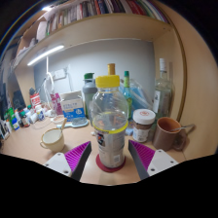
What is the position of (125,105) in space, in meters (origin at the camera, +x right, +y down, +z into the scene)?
(0.025, -0.005, 0.136)

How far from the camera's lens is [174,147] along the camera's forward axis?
0.691ft

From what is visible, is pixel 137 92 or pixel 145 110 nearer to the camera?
pixel 145 110

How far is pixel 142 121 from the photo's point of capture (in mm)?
249

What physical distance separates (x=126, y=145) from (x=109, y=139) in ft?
0.595

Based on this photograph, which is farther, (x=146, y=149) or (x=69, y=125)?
(x=69, y=125)

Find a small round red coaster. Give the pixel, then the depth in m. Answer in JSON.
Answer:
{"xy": [109, 169], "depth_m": 0.198}

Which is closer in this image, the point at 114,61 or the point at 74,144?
the point at 74,144

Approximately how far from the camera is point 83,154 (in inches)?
4.02

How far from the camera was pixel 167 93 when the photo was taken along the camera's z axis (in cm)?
28.3

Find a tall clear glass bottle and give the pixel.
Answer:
(162, 87)

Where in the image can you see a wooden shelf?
(107, 27)

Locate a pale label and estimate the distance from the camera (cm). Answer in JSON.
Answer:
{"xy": [114, 145], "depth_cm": 15.2}

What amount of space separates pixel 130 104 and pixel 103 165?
10.65 inches

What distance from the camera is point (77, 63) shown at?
0.560m

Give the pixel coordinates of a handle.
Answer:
(184, 141)

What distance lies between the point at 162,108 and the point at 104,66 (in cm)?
47.3

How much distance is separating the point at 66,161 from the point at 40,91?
914mm

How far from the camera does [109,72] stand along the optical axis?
30.2cm

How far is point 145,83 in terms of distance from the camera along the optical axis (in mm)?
584

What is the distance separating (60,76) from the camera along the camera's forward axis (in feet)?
1.971

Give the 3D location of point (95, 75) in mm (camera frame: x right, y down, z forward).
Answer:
(-109, -247, 595)

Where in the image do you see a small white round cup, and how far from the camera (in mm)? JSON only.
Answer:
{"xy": [52, 139], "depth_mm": 266}
